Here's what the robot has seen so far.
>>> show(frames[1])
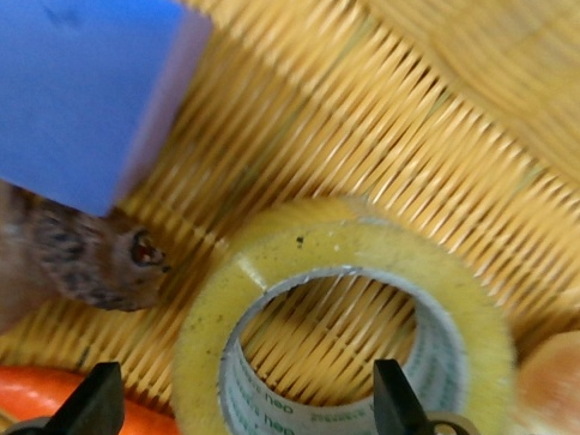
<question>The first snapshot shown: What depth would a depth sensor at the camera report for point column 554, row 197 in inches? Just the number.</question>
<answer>7.3</answer>
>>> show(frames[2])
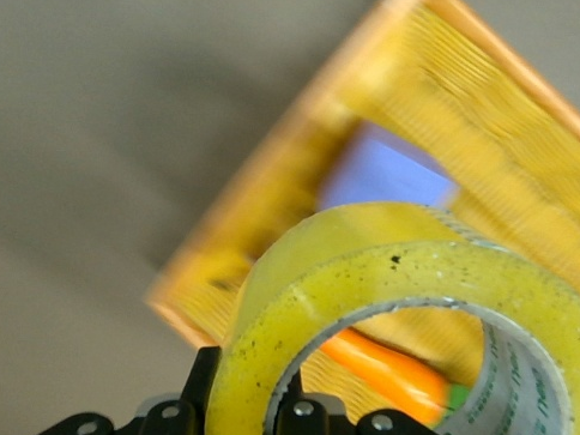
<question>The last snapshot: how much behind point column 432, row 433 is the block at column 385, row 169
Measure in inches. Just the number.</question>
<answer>7.1</answer>
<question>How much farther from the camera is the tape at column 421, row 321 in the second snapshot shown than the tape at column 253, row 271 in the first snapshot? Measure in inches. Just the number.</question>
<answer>9.5</answer>
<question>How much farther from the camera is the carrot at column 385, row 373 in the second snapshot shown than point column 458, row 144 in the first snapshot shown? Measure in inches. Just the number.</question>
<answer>7.5</answer>
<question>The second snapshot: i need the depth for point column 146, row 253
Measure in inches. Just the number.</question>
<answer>15.4</answer>
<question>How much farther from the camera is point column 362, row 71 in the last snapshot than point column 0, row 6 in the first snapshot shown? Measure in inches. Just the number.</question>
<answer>6.6</answer>
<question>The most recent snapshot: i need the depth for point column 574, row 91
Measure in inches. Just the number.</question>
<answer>13.0</answer>
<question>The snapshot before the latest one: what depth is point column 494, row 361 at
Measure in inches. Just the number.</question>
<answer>6.0</answer>
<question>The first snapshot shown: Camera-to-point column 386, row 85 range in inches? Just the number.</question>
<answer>6.9</answer>
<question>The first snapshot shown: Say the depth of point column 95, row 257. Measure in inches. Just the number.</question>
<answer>6.3</answer>
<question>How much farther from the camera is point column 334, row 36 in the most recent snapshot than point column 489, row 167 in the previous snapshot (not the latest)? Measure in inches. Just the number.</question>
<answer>5.8</answer>
